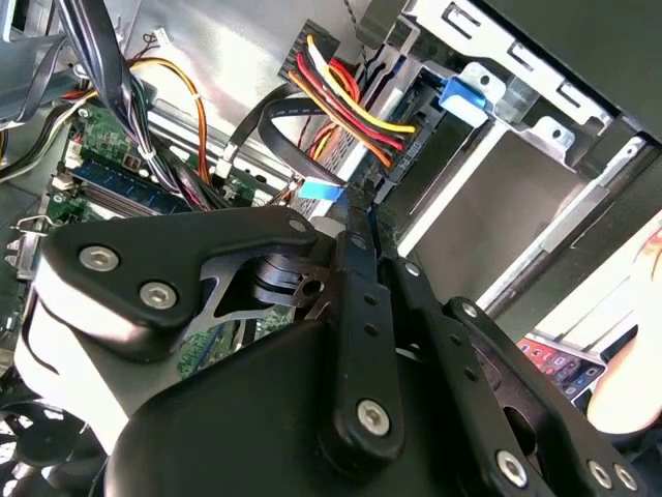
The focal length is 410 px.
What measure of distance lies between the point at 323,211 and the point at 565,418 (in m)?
0.117

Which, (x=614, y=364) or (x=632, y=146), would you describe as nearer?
(x=632, y=146)

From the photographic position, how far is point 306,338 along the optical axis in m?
0.083

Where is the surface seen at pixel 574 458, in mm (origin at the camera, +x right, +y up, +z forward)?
(47, -41, 78)

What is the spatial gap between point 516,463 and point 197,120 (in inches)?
11.34

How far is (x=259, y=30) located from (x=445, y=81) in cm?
17.3

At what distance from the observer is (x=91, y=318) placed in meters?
0.068

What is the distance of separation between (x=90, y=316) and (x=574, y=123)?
0.160m

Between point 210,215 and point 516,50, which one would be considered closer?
point 210,215

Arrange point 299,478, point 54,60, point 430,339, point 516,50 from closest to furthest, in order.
point 299,478, point 430,339, point 516,50, point 54,60

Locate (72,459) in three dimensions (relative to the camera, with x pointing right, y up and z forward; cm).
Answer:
(-19.2, -15.9, 30.3)

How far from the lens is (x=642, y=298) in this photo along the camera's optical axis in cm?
39.8

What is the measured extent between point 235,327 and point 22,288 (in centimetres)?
19.2

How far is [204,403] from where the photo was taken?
0.202ft

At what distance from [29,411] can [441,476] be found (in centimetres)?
36.4

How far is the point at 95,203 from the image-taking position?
0.990 ft

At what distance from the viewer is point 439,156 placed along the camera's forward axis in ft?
0.524

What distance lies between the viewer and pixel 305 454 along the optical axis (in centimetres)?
6.1

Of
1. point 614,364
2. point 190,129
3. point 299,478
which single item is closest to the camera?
point 299,478

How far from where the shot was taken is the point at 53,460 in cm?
29.3

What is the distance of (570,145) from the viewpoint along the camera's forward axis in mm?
152

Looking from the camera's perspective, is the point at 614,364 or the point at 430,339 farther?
the point at 614,364

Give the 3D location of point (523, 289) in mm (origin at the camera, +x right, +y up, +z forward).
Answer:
(80, -18, 169)
